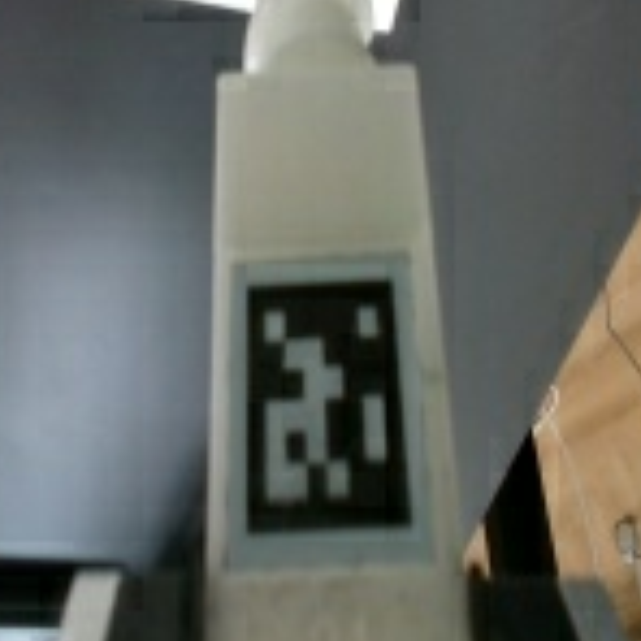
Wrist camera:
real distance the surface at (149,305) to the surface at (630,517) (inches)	84
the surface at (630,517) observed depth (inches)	85
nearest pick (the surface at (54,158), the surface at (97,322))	surface at (54,158)
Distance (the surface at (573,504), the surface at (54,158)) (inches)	81
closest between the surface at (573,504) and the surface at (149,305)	surface at (149,305)
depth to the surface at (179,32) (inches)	10
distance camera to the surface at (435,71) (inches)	11
